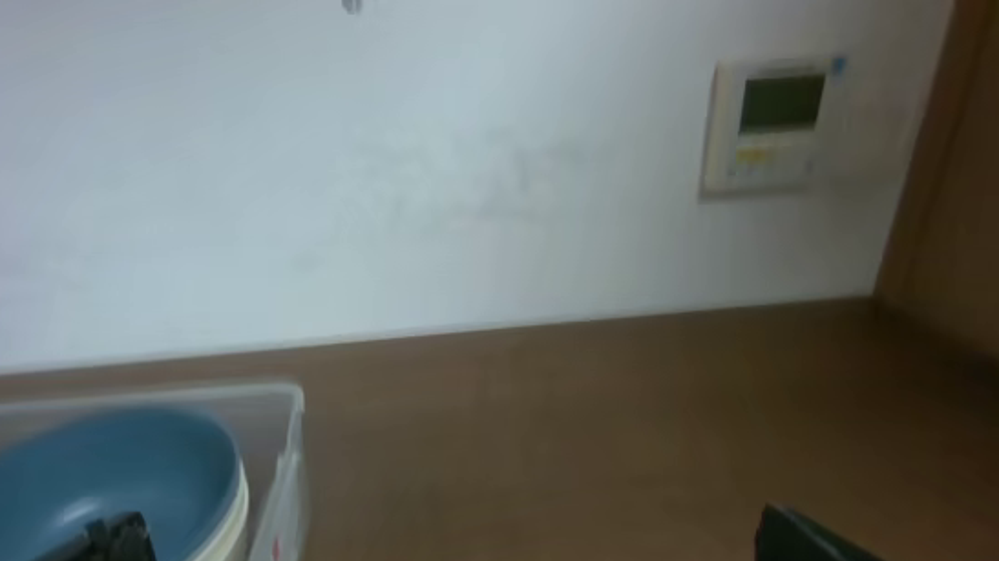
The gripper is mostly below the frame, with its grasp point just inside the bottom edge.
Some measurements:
Can you tell me the distance from the gripper's fingers to the blue bowl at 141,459? Reply in plain English.
Around 35.1cm to the blue bowl.
How far is the container at 258,408 from the end effector fingertips? Reply in plain English.
Close to 31.1cm.
